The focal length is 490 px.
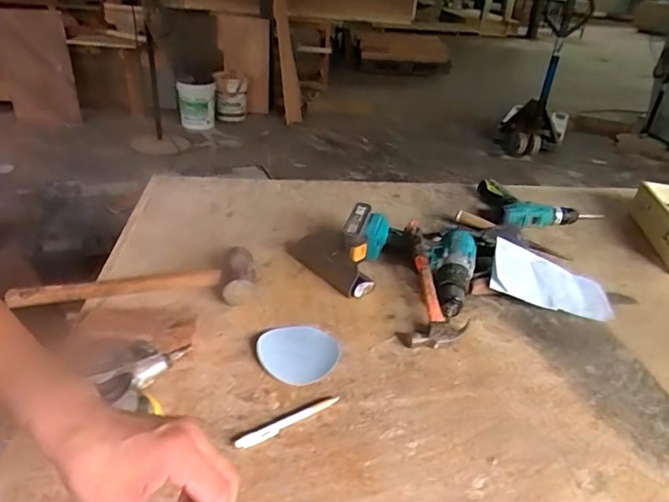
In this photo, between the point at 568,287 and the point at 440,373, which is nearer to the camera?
the point at 440,373

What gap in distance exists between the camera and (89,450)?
32.7cm

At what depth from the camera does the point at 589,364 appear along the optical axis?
2.404 feet

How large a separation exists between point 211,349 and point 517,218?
72.5 centimetres

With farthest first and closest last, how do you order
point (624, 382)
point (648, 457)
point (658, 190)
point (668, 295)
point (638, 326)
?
point (658, 190)
point (668, 295)
point (638, 326)
point (624, 382)
point (648, 457)

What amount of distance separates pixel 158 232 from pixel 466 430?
713 mm

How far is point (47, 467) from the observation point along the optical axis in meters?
0.527

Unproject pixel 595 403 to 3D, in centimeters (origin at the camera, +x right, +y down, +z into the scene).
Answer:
(35.4, 20.7, 66.9)

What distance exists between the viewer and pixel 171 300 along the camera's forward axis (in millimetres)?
801

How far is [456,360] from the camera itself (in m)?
0.725

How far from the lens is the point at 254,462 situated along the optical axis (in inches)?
21.83

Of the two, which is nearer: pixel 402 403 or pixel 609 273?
pixel 402 403

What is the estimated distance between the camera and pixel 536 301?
83.6 cm

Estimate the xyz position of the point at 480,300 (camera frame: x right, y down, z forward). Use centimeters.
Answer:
(25.0, 8.6, 84.8)

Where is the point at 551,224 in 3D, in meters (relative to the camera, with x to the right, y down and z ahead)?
(0.482, -0.060, 1.100)

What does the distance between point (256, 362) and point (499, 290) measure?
1.393ft

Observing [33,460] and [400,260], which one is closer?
[33,460]

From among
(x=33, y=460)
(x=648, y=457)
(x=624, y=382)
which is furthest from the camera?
(x=624, y=382)

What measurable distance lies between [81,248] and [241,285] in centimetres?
176.3

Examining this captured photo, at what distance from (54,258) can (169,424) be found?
2.200 meters

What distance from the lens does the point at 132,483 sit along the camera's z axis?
325 millimetres

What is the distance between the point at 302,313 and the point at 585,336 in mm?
456

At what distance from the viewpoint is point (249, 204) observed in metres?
1.141
